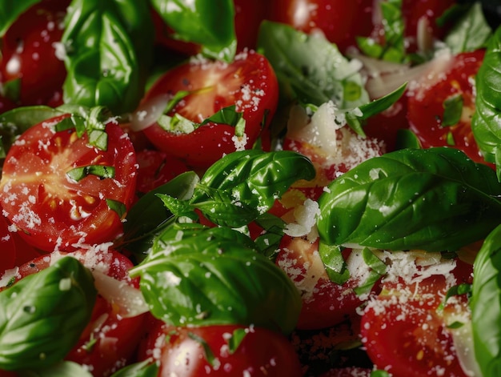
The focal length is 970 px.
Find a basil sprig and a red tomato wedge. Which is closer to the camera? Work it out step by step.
Basil sprig: at (215, 282), depth ≈ 22.0 cm
Red tomato wedge: at (208, 101), depth ≈ 27.0 cm
Depths: 22.0 < 27.0
Answer: basil sprig
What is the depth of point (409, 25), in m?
0.309
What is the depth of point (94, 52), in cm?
28.2
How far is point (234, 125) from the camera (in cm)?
26.1
